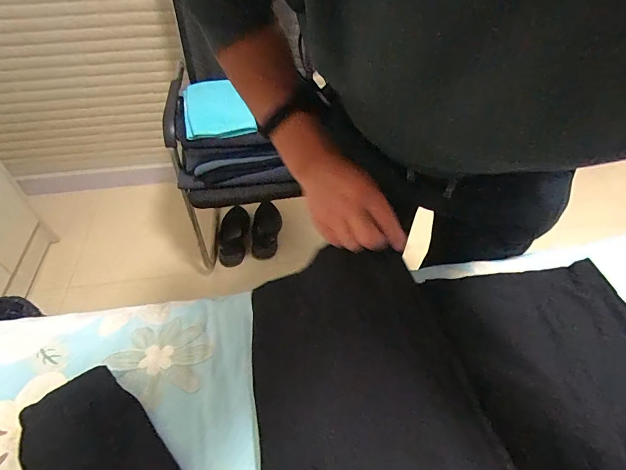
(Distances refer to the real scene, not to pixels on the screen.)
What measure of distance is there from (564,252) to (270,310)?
58.0cm

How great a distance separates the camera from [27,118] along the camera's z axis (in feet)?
4.815

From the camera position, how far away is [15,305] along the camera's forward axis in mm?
990

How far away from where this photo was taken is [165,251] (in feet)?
5.769

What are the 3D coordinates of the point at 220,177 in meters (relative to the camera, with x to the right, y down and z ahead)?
(-0.263, -0.165, 1.048)

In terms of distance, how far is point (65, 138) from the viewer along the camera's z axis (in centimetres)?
164.6

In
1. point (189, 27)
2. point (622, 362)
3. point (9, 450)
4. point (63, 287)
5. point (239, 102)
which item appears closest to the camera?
point (9, 450)

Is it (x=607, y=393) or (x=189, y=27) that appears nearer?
(x=607, y=393)

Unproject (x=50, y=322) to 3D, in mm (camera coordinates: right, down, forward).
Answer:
(-447, 149, 627)

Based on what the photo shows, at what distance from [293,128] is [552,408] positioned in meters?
0.499

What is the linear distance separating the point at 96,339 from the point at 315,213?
0.417m

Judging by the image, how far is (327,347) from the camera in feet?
1.587

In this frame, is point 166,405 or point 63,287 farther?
point 63,287

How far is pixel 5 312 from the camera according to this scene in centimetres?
97.1

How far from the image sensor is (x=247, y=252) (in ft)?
4.667

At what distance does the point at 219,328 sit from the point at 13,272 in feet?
3.506

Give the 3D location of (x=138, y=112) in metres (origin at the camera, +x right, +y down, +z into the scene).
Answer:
(-0.979, -0.684, 2.061)

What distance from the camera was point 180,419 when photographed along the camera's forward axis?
1.643 ft

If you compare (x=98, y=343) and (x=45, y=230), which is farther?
(x=45, y=230)

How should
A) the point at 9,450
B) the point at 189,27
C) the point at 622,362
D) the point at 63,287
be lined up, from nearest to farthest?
the point at 9,450 → the point at 622,362 → the point at 189,27 → the point at 63,287

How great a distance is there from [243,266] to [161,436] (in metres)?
0.929

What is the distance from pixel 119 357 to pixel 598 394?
68.2 centimetres

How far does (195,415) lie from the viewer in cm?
50.6
